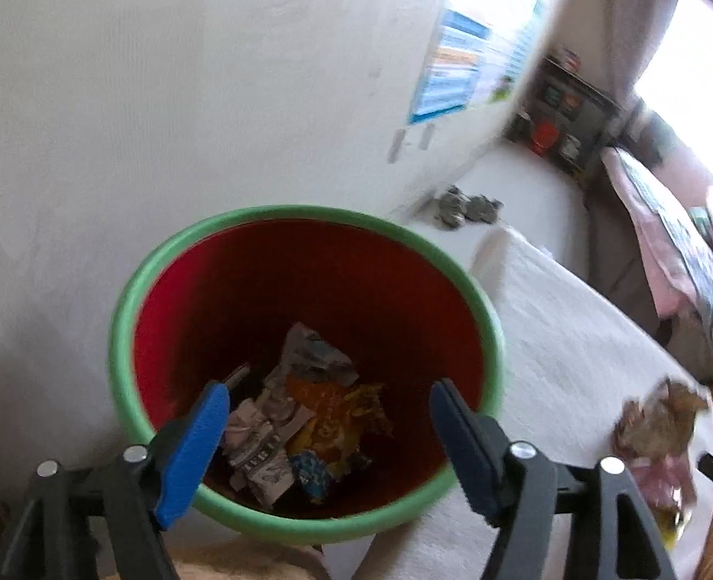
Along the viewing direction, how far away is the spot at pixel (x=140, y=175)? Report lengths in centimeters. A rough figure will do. 24 cm
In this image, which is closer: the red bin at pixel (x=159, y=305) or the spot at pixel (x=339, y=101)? the red bin at pixel (x=159, y=305)
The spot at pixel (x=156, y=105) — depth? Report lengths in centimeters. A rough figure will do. 21 cm
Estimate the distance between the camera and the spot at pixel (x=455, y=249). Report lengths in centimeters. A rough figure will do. 106 cm
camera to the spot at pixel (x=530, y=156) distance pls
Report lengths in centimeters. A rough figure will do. 198 cm
